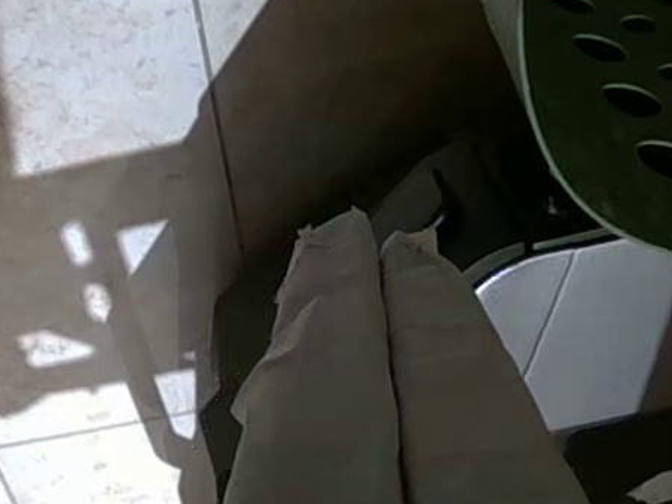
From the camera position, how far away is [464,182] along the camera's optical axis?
353 millimetres

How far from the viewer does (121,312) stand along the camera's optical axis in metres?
0.657

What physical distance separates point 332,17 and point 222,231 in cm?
15.8

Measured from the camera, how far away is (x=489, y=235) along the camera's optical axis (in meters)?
0.333

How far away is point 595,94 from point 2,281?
45.1cm

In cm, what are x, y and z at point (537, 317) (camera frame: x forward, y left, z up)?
(34.6, -7.1, -2.3)

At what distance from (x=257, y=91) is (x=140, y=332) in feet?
0.644

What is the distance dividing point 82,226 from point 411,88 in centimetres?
22.5

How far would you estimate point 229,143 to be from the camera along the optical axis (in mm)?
599

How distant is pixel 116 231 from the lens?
62.0cm

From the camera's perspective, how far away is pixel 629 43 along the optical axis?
1.012 feet

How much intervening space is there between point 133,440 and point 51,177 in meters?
0.235

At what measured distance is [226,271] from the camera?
2.140 ft

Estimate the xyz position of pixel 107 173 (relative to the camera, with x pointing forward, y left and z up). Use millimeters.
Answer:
(596, 143, 49)

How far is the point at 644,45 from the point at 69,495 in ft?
1.944

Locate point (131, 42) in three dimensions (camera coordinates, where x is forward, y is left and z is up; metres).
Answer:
(0.553, 0.118, 0.120)

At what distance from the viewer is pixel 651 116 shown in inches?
11.37

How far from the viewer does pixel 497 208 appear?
0.338 metres
